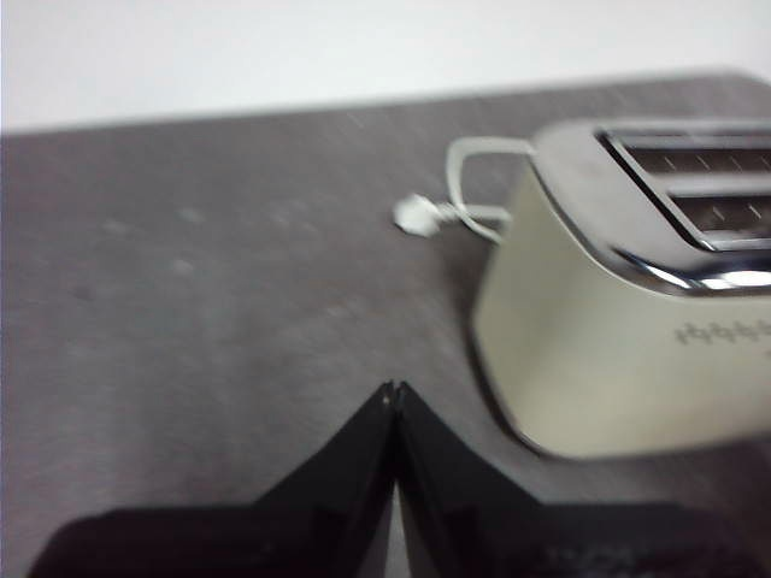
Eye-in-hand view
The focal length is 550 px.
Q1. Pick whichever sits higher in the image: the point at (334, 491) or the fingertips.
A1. the fingertips

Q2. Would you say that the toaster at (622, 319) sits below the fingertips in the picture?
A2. no

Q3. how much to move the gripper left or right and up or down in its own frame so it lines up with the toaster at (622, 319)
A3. 0.110 m to the right, 0.036 m down

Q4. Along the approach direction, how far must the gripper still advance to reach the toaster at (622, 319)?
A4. roughly 0.140 m

